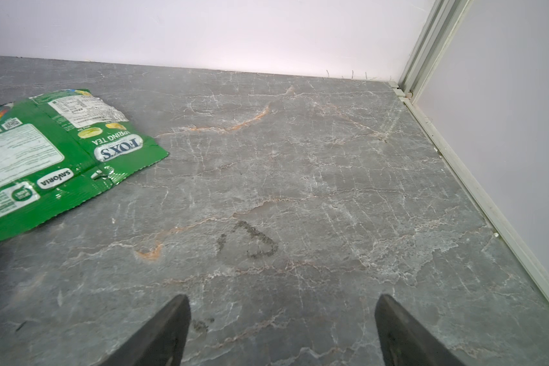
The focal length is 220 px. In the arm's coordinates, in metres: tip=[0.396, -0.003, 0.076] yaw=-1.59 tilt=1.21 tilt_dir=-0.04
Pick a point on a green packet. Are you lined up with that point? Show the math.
Green packet: at (55, 146)
Where the gripper would land, going straight down: (274, 337)
Error right in the picture ≈ -0.193 m
Error up in the picture ≈ 0.126 m
Picture right, in the arm's axes = (cos(yaw), sin(yaw)) = (cos(-1.59), sin(-1.59)) = (-0.019, -1.000)
Picture up, in the arm's axes = (-sin(yaw), cos(yaw)) = (1.000, -0.019)
Move = error right × picture right + error up × picture up = -0.193 × (-0.019, -1.000) + 0.126 × (1.000, -0.019) = (0.130, 0.191) m
New position = tip + move = (0.396, -0.003) + (0.130, 0.191) = (0.526, 0.188) m
Length of the move = √(0.130² + 0.191²) = 0.231 m
Lined up (within 0.02 m)? 0.231 ≥ 0.02, so no
